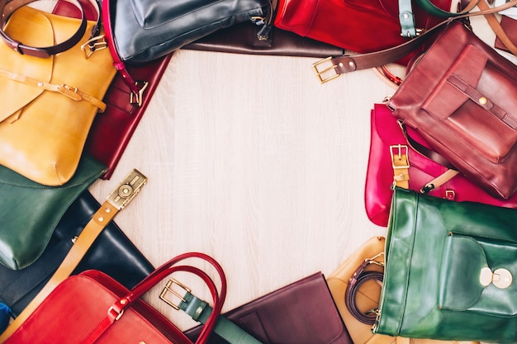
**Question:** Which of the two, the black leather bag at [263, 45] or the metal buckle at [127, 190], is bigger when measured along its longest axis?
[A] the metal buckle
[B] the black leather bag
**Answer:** [B]

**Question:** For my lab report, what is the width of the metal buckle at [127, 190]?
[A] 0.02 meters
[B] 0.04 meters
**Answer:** [B]

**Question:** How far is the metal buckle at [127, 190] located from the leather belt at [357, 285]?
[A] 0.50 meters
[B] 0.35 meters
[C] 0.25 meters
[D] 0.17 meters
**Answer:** [A]

